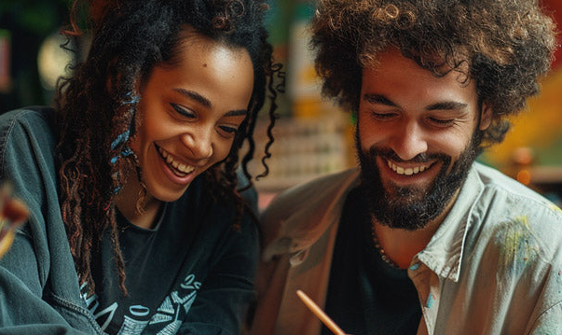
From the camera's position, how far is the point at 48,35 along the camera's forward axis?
4.40 metres

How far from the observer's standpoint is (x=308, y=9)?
164 inches

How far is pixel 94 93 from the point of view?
5.37 ft

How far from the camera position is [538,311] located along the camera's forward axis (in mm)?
1617

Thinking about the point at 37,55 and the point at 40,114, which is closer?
the point at 40,114

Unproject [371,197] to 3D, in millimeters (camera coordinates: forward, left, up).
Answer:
(1833, -175, -58)

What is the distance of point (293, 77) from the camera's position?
4116mm

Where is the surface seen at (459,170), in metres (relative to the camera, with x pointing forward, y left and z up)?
(1.77, -0.33, -0.01)

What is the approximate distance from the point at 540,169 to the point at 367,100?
2.07 meters

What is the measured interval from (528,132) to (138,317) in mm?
2497

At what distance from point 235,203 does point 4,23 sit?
3.14m

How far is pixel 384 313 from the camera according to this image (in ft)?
5.90

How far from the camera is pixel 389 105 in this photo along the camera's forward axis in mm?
1739

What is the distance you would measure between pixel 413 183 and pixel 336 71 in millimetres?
373

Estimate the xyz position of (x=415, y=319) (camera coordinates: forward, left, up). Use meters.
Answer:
(1.76, -0.25, -0.28)

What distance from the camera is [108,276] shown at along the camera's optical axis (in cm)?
159

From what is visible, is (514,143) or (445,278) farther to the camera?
(514,143)

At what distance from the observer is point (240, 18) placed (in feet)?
5.41

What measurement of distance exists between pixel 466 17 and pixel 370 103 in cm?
24

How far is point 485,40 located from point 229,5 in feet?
1.62

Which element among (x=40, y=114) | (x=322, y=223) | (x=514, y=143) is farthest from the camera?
(x=514, y=143)

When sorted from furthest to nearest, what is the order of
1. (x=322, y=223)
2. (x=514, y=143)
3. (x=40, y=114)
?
1. (x=514, y=143)
2. (x=322, y=223)
3. (x=40, y=114)

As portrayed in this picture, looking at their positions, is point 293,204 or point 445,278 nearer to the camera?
point 445,278
